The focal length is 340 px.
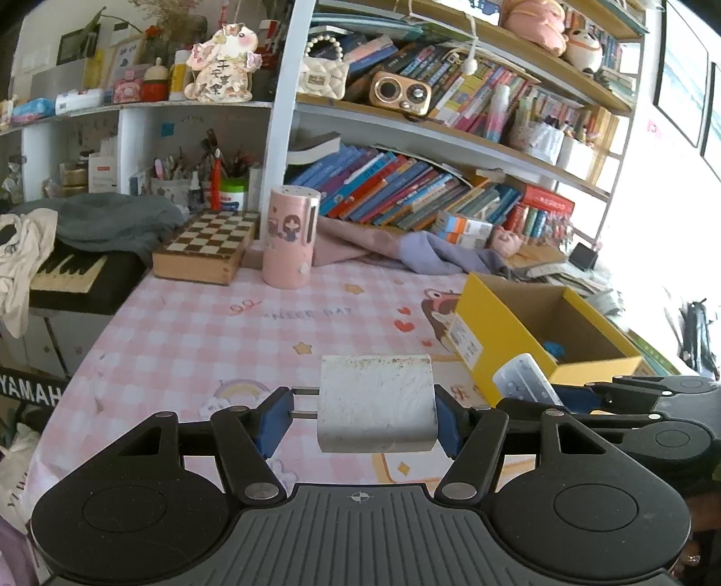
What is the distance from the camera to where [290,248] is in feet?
1.718

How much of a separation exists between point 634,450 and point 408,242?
64.7cm

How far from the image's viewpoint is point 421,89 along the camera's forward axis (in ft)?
2.002

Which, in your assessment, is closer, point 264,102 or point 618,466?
point 618,466

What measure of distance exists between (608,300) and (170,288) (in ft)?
3.022

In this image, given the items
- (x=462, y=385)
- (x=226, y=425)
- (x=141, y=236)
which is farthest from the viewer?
(x=141, y=236)

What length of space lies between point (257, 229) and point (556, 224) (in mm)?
809

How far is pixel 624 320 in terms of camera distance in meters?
0.637

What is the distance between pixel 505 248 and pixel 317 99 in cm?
57.3

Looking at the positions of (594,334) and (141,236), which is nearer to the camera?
(594,334)

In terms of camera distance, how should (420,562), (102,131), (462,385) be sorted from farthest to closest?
(102,131) > (462,385) > (420,562)

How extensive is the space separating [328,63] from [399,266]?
1.536 ft

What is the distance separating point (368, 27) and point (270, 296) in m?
0.598

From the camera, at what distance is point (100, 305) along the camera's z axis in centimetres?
42.5

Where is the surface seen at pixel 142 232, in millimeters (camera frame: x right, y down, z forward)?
(-416, -151, 528)

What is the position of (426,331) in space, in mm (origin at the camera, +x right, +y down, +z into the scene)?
(104, 32, 538)

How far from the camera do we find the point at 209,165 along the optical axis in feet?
2.566

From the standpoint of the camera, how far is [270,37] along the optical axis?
21.34 inches

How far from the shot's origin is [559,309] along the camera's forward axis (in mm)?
558

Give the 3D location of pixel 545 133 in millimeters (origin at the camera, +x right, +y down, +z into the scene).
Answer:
(447, -434, 648)

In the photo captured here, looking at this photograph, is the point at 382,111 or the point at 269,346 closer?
the point at 269,346

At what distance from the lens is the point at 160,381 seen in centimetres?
33.4

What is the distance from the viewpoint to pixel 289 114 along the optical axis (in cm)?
58.2
